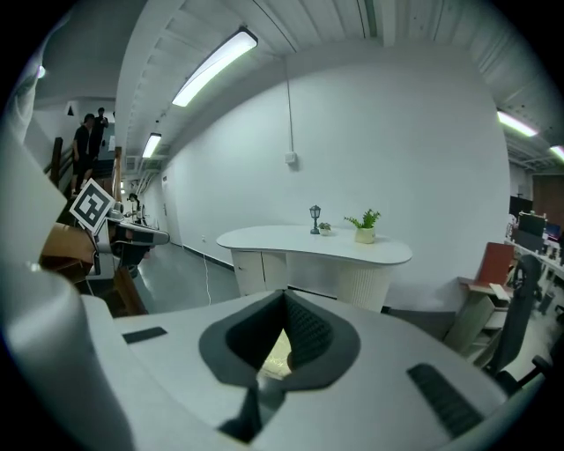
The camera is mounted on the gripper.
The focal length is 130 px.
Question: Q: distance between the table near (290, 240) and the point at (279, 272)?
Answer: Just about 30.4 cm.

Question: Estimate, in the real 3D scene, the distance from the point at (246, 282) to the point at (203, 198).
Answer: Estimated: 154.9 cm.

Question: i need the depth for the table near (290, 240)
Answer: Depth: 75.3 cm.

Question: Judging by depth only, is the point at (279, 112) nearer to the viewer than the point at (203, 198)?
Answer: Yes

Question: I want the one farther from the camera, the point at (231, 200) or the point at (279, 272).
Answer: That would be the point at (231, 200).

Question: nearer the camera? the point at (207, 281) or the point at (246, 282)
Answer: The point at (246, 282), I think.

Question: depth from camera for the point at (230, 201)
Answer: It's about 144.8 cm away.

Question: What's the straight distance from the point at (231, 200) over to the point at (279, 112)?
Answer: Looks like 101.8 cm.

